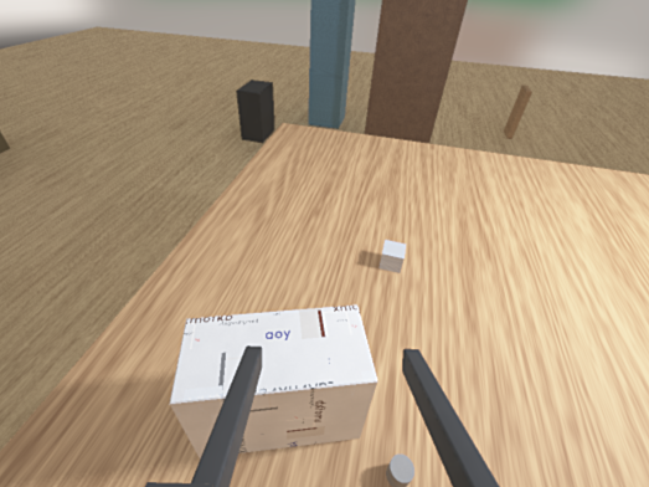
1. Which way is the box @ [295, 378] from the hand, and how far along each of the hand's axes in m? Tell me briefly.
I'd say 0.021 m left, 0.029 m down and 0.027 m forward.
2. How should I move, left or right, to get my gripper in line with the cube @ [392, 256]? Tell me briefly.
Right, I think.
3. Let me know the depth of the surface at [545, 390]. Use m. Tell me briefly.
It's 0.303 m away.
4. sideways and vertical correction to aim the gripper at the cap in m? Tell me briefly.
Roughly 0.051 m right and 0.111 m down.
5. If we only count the gripper's forward direction, how far is the cap from the fingertips in m? Tell me briefly.
Still 0.046 m.
6. Estimate the camera's range to the surface at [609, 347]. Use m. Tell me briefly.
It's about 0.339 m away.
7. Tell me whether the surface at [609, 347] is left or right of the end effector. Tell me briefly.
For the surface at [609, 347], it's right.
8. How far must I push the gripper forward so the fingertips line up with the cube @ [392, 256] in m? Tell me briefly.
Estimated 0.220 m.
